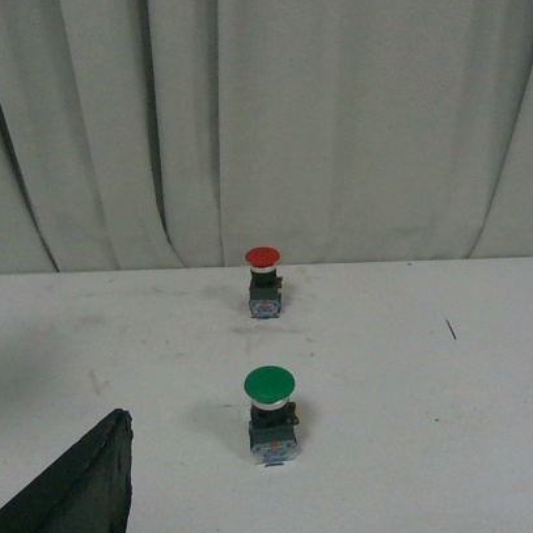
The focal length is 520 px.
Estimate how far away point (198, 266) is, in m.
0.708
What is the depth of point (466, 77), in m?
0.563
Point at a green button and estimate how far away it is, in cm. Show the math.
Location: (269, 385)
Opposite edges: (247, 395), (289, 374)
Apparent span = sqrt((289 - 247)**2 + (395 - 374)**2) = 47 px
Actual span ~ 3.5 cm
Distance = focal length * actual span / apparent span = 520 * 3.5 / 47 = 38.7 cm
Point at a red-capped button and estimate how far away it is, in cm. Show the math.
Location: (262, 256)
Opposite edges: (245, 257), (279, 257)
Apparent span = 279 - 245 = 34 px
Actual span ~ 3.7 cm
Distance = focal length * actual span / apparent span = 520 * 3.7 / 34 = 56.6 cm
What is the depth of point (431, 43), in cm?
54.1
